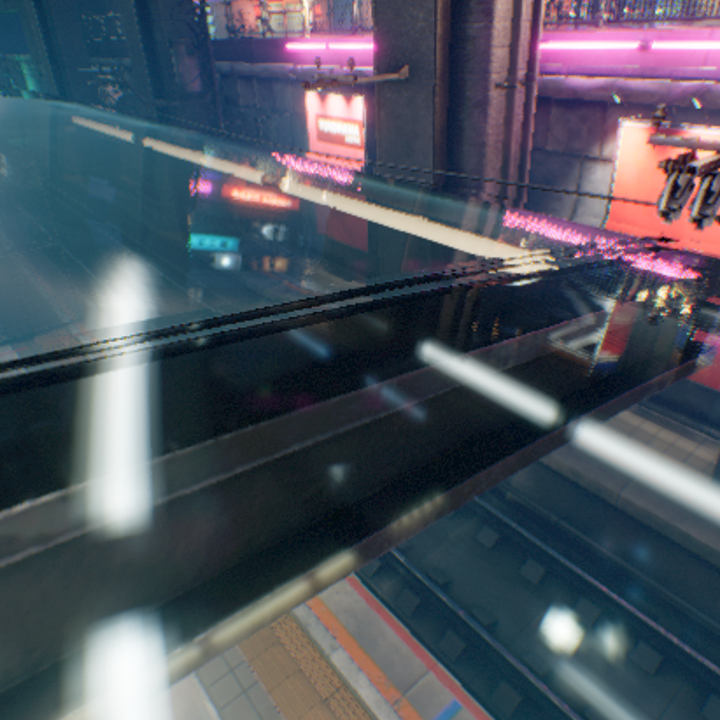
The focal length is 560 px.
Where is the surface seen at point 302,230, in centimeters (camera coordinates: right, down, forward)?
(-207, -472, 1994)

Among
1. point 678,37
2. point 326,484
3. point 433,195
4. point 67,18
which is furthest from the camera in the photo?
point 67,18

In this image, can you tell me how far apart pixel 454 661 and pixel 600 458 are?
177 inches

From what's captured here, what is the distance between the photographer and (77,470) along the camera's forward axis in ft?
1.84

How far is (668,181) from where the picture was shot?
516 centimetres

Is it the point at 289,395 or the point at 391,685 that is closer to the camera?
the point at 289,395

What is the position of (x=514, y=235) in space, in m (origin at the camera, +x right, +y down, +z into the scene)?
(0.63, -0.51, 2.24)

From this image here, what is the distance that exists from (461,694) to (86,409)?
7850mm

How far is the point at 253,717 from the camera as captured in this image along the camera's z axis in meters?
7.09

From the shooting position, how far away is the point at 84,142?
99.3ft

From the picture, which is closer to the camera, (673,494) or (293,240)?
(673,494)

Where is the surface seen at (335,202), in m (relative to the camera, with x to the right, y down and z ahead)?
(-0.13, -0.87, 3.01)

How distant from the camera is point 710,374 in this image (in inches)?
391

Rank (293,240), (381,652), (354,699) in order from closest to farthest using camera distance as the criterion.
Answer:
(354,699), (381,652), (293,240)

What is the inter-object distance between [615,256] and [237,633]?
4.60 feet

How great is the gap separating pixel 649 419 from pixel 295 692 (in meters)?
8.45

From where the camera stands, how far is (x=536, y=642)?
900 centimetres

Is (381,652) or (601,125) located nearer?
(381,652)

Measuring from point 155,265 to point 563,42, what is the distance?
1780 centimetres

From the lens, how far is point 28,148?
42.9 meters

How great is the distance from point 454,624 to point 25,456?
9.84 m

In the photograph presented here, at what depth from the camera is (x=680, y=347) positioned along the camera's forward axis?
1701 millimetres

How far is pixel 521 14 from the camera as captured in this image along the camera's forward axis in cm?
882
